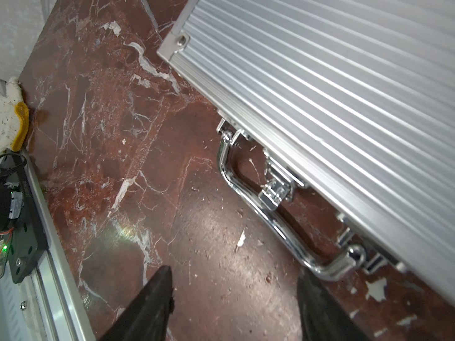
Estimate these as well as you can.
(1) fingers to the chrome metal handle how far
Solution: 2.4 in
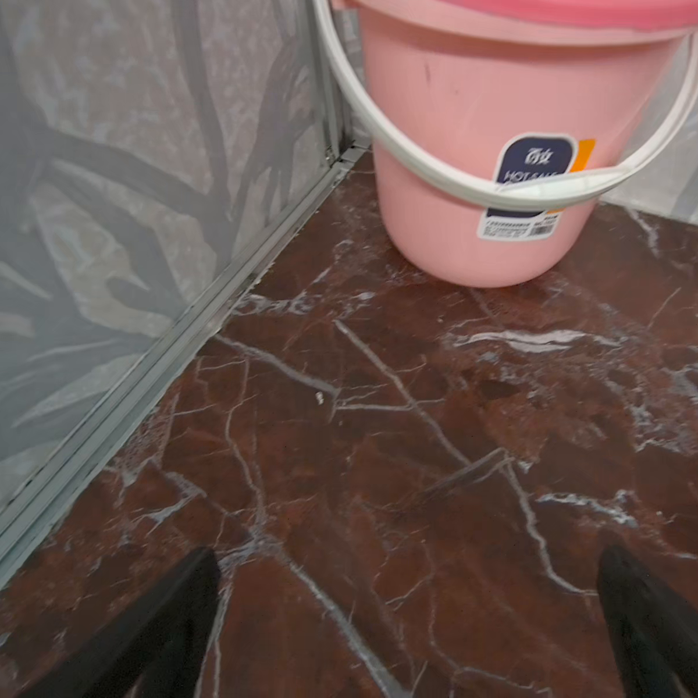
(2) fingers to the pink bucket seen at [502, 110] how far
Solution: 7.6 in
